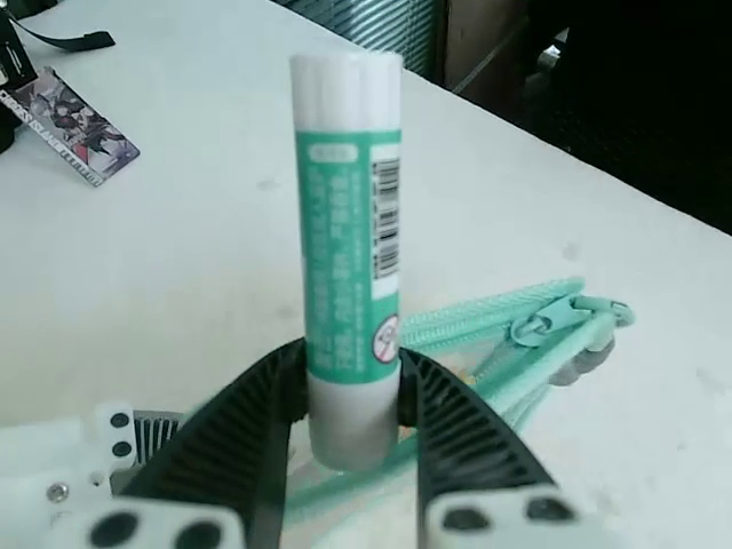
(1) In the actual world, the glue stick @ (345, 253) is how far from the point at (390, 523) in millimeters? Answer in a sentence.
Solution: I get 233 millimeters.
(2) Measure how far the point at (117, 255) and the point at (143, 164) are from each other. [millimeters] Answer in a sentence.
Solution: The distance is about 97 millimeters.
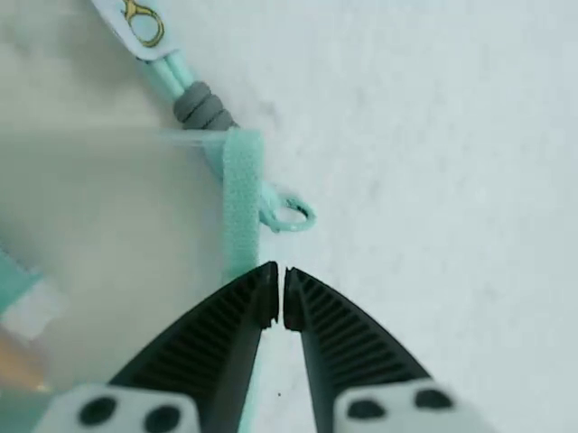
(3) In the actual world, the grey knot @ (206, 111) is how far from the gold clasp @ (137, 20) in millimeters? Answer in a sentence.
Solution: I get 36 millimeters.
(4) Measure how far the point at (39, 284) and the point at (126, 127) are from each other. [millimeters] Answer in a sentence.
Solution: The distance is about 69 millimeters.
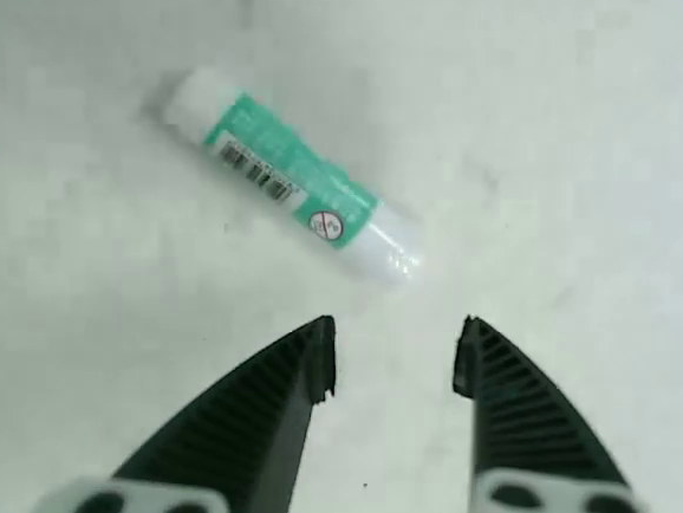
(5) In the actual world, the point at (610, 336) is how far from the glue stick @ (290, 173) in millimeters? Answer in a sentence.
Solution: I get 125 millimeters.
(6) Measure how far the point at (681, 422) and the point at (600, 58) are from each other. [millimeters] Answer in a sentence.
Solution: The distance is about 136 millimeters.
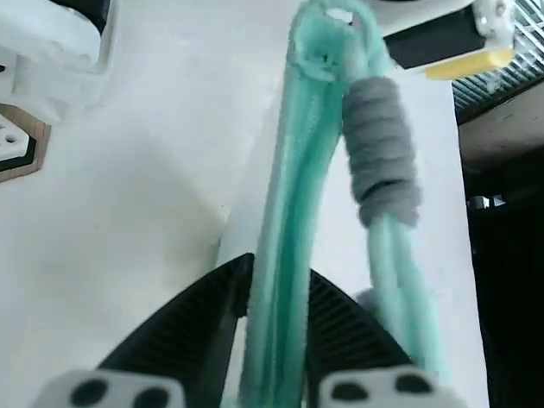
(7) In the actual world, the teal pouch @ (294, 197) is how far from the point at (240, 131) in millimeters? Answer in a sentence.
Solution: I get 226 millimeters.
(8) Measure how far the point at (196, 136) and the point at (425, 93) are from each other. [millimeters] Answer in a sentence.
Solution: The distance is about 386 millimeters.
